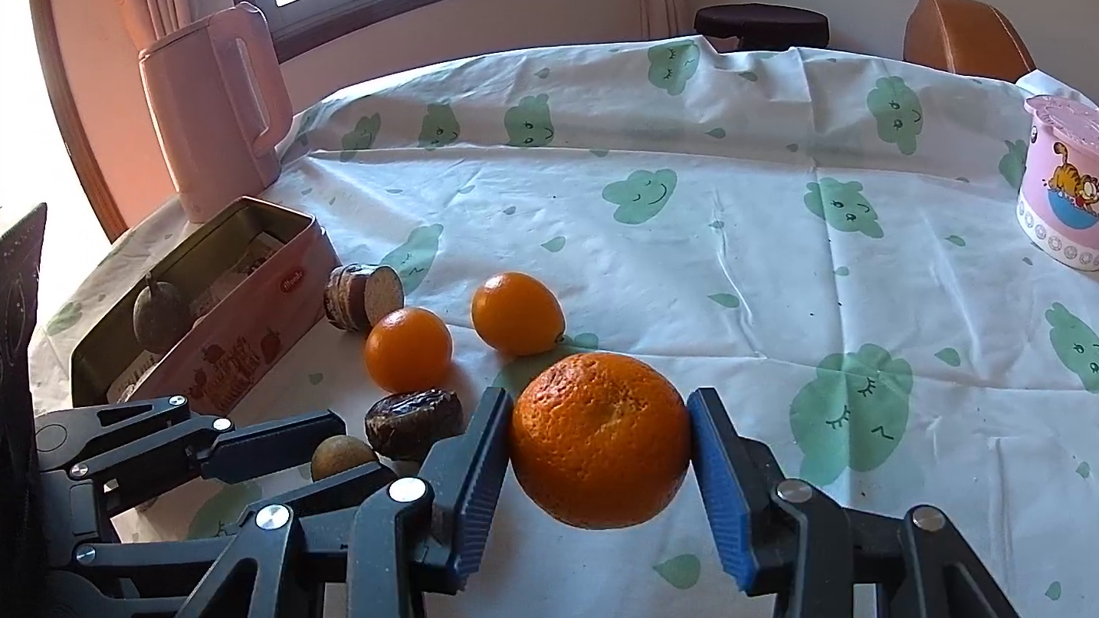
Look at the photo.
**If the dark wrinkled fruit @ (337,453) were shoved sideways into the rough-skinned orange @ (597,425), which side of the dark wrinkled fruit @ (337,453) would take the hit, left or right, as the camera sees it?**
Right

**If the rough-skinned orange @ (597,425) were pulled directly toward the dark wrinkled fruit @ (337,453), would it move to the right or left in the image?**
Left

